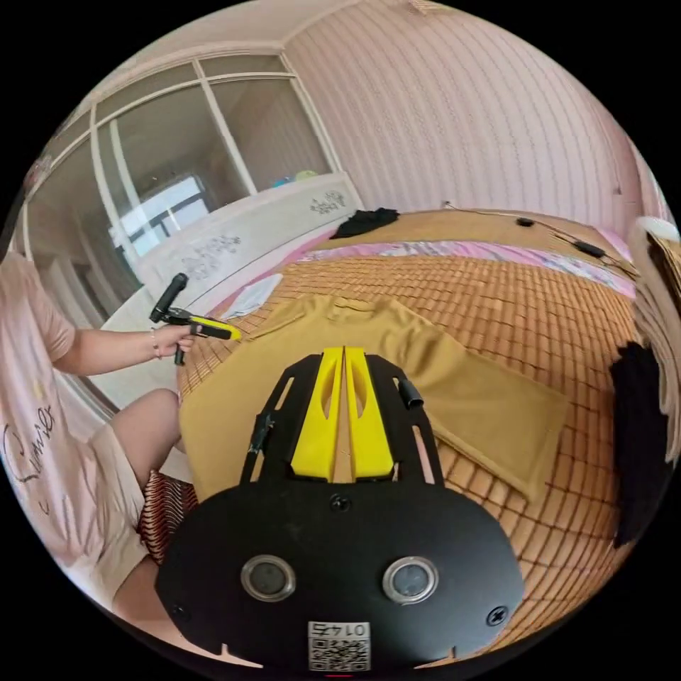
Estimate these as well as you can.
which is nearer, the point at (394, 413) or the point at (246, 342)
Answer: The point at (394, 413).
Report the depth value at the point at (270, 301).
Answer: 704 millimetres.
Work out how far the point at (492, 434) is from the camera's viewpoint.
Answer: 169 millimetres.
Relative to the camera, is the point at (375, 312) nearer than the point at (341, 179)? Yes or no?
Answer: Yes.
how far is it the point at (375, 312) to the point at (270, 301)
Answer: 455 millimetres.
